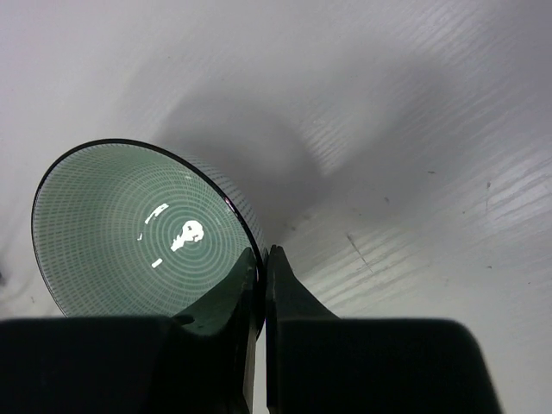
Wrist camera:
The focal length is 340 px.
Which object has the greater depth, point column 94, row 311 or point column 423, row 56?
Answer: point column 94, row 311
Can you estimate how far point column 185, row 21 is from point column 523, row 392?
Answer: approximately 24.4 cm
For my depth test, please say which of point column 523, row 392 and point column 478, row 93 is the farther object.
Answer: point column 523, row 392
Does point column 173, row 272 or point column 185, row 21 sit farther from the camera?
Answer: point column 173, row 272
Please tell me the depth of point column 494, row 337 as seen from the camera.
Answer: approximately 16.3 cm
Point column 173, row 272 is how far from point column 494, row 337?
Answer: approximately 16.7 cm
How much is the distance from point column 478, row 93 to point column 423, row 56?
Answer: approximately 2.6 cm
